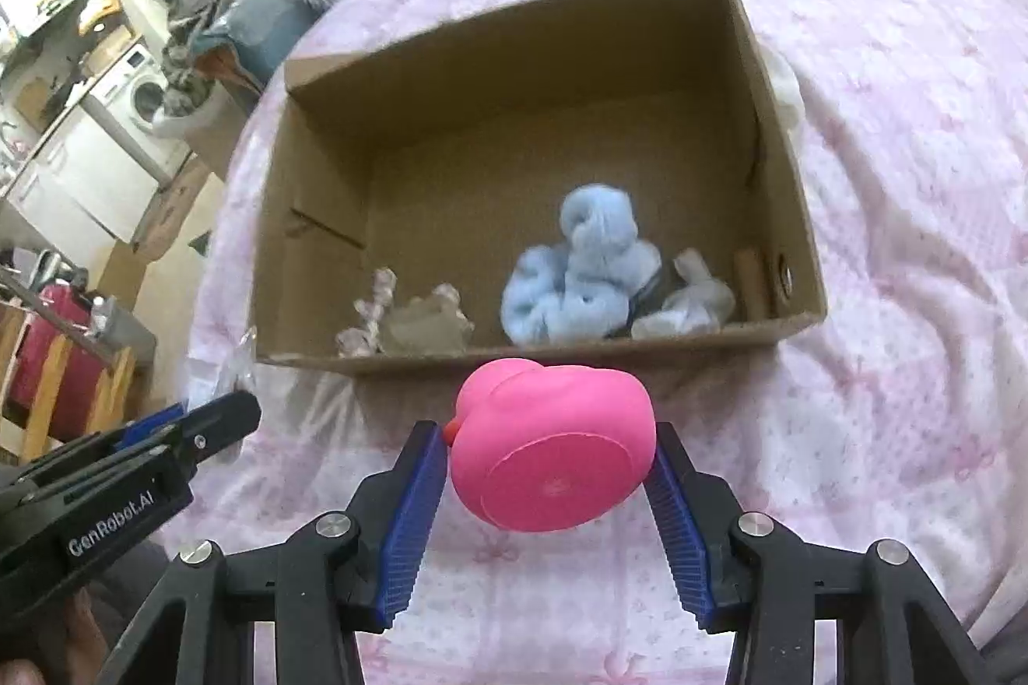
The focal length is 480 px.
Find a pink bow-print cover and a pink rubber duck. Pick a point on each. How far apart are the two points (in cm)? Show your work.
Pink bow-print cover: at (940, 241), depth ≈ 22.9 cm
Pink rubber duck: at (555, 447), depth ≈ 9.1 cm
Gap in the image plane ≈ 26.3 cm
Depth gap = 22.9 - 9.1 = 13.8 cm
Distance = √(gap in the image plane² + depth gap²) = √(26.3² + 13.8²) = 29.7 cm
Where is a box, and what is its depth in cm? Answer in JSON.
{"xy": [777, 210], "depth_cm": 20.2}
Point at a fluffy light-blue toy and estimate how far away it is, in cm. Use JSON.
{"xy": [582, 276], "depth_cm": 22.0}
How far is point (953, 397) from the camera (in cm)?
17.8
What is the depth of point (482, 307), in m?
0.300
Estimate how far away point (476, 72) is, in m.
0.274
